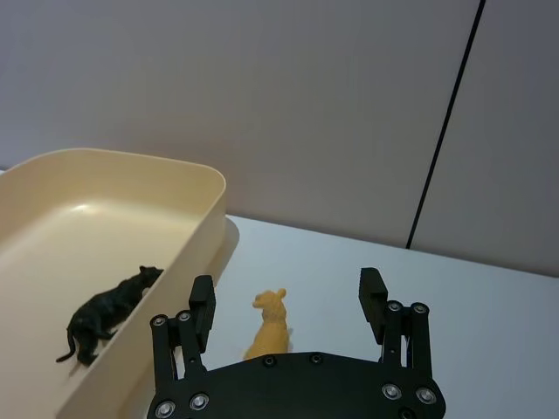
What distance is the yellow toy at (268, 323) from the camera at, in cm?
It's 26.0 cm away.
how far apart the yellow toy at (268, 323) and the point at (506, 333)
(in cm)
24.3 cm or so.
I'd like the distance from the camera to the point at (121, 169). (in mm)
Estimated at 435 mm.
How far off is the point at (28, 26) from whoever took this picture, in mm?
I'd estimate 400 mm.
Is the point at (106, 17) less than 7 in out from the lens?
No.
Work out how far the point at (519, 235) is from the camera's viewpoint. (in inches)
It's about 15.6 in away.
